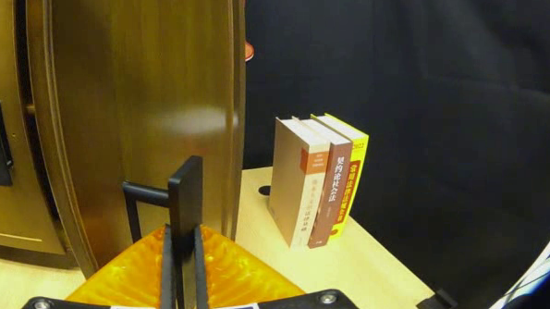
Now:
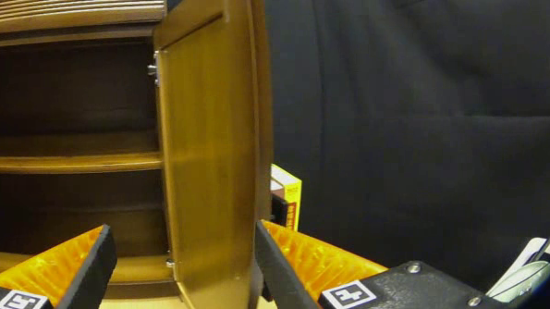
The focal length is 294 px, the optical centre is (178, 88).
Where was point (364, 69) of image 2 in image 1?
[419, 29]
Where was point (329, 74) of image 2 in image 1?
[382, 31]
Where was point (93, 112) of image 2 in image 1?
hidden
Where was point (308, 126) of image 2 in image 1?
[358, 84]
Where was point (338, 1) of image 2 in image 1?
out of view
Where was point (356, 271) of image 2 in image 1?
on the gripper
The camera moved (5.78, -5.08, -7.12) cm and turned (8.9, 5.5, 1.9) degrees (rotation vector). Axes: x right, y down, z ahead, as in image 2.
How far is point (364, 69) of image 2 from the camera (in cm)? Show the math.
Same point in image 1: (419, 29)
Lens distortion: too large to triangulate
Depth by eye ≈ 85.1 cm
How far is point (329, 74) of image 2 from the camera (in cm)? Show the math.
Same point in image 1: (382, 31)
Lens distortion: too large to triangulate
Depth by eye ≈ 99.2 cm
